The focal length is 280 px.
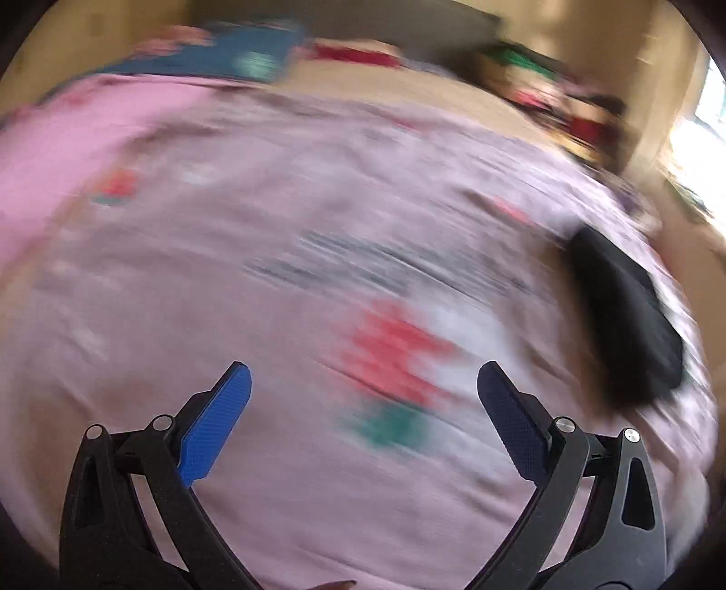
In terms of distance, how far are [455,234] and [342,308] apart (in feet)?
0.497

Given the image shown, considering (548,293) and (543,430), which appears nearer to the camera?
(543,430)

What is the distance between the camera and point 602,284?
0.229 metres

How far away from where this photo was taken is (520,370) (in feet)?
0.637

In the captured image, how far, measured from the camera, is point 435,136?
44.8cm

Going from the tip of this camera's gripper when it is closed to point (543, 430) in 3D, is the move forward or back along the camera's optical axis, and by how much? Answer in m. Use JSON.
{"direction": "back", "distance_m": 0.070}

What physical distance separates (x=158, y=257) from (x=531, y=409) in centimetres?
27.9

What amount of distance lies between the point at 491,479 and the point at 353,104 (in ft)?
1.780

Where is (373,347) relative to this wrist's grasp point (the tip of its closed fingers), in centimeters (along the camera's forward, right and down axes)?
(6.1, 0.8, 0.6)

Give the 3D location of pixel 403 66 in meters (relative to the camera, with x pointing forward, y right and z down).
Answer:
(1.154, 0.225, -1.211)

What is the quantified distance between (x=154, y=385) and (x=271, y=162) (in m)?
0.279

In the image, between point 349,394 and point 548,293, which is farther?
point 548,293

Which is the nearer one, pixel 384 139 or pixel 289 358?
pixel 289 358

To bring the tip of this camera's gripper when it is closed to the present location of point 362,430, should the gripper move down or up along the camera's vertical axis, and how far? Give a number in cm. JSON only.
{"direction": "down", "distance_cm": 5.1}

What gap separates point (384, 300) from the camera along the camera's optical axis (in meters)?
0.217

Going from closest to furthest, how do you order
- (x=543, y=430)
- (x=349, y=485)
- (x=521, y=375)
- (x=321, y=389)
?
1. (x=543, y=430)
2. (x=349, y=485)
3. (x=321, y=389)
4. (x=521, y=375)

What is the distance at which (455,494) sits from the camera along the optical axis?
5.18 inches

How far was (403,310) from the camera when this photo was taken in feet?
0.703

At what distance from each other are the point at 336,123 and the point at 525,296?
385 millimetres

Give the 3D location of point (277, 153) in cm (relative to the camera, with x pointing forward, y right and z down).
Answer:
(32.9, -11.2, -18.1)

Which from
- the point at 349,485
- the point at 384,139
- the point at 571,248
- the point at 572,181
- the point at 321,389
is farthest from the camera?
the point at 572,181

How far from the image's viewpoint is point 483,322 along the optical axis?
218mm

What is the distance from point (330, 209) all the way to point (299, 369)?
0.159 meters

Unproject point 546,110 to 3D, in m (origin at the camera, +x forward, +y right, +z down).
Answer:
(1.066, 1.025, -0.998)

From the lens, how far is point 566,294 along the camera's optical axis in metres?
0.251

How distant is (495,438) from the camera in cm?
15.8

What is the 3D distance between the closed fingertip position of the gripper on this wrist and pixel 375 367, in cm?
5.6
